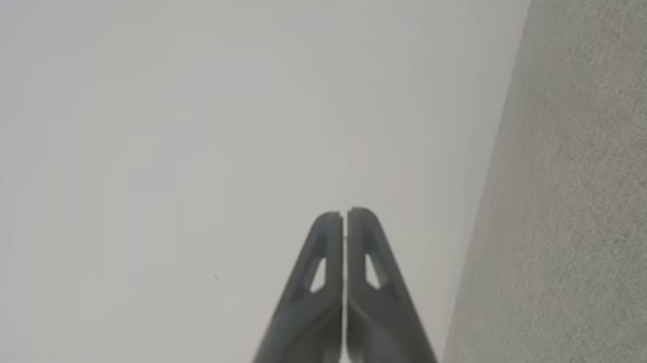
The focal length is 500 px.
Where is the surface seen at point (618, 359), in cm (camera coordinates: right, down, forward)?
(13.2, 8.0, 22.4)

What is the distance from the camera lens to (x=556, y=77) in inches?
11.49

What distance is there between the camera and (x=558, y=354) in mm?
282

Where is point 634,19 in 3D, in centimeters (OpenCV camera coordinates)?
(13.8, -7.2, 21.0)

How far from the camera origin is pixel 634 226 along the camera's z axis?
211 mm

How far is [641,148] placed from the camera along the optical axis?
0.206m

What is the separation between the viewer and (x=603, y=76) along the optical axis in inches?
9.36

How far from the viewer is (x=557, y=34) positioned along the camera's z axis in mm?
291

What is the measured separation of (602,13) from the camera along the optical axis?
23.9cm

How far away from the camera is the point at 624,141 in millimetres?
218

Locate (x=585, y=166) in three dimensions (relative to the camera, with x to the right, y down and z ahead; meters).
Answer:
(0.135, -0.007, 0.253)

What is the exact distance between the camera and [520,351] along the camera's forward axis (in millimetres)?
346
